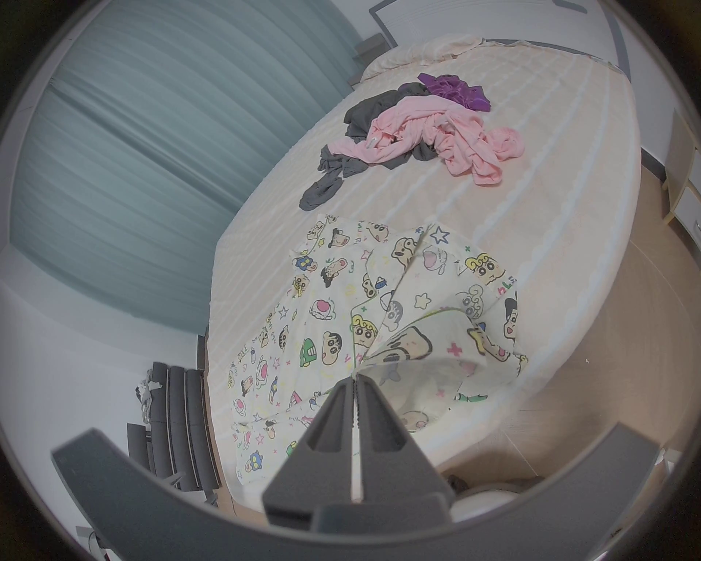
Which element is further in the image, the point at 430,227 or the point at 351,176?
the point at 351,176

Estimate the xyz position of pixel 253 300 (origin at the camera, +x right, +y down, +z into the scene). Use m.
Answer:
(-0.276, 0.054, 0.504)

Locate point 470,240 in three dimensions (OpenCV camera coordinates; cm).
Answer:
(16.1, -5.4, 22.4)

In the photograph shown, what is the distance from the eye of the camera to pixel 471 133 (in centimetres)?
21.6

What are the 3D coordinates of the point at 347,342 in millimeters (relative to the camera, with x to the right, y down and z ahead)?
(-4, 92, 274)

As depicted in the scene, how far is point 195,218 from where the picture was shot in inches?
47.96

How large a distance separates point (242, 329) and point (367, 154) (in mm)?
567

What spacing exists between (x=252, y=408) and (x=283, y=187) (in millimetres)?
794

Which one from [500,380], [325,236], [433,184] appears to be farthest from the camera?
[325,236]

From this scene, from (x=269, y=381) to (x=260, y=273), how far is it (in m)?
0.32

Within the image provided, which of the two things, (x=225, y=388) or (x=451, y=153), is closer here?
(x=451, y=153)

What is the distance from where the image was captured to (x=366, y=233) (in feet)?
1.07

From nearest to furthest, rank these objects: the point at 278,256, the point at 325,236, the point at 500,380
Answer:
the point at 500,380 → the point at 325,236 → the point at 278,256

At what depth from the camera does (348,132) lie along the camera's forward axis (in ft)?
1.61

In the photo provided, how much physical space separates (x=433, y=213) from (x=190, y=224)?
1762 mm

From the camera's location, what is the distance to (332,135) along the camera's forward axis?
0.67m

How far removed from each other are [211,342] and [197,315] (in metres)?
1.61

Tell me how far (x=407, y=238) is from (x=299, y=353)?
0.26m

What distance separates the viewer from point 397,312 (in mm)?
248

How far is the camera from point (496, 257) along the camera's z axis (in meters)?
0.20

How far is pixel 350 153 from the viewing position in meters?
0.43

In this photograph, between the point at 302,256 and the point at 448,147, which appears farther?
the point at 302,256

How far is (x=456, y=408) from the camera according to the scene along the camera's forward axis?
0.16 m
